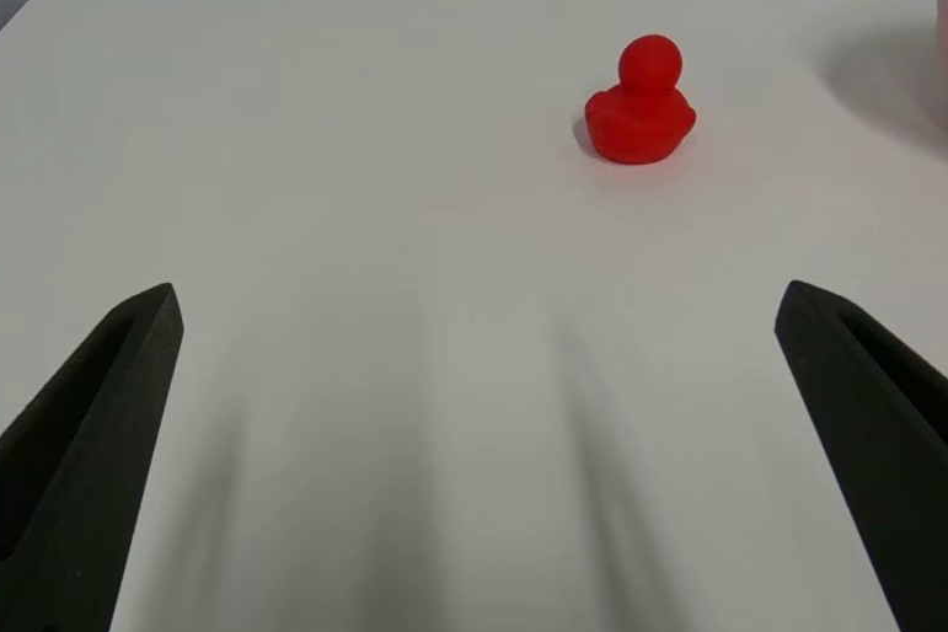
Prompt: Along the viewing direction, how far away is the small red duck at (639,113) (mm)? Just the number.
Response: 320

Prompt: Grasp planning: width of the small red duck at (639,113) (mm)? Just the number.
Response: 34

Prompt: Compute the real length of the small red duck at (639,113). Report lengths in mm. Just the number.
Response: 48

